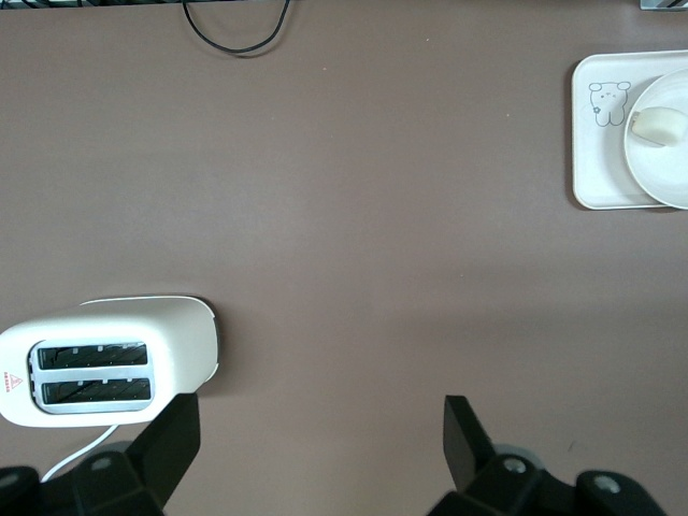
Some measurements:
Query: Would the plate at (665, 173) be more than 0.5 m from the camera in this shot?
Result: yep
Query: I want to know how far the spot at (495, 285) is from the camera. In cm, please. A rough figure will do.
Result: Roughly 62 cm from the viewpoint.
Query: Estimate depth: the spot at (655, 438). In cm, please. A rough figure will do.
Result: About 63 cm from the camera.
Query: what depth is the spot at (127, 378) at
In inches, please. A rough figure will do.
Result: The camera is 19 in from the spot at (127, 378).
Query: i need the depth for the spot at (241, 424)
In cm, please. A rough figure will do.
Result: About 64 cm from the camera.
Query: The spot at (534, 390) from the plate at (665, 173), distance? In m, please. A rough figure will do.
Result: It comes to 0.38 m.
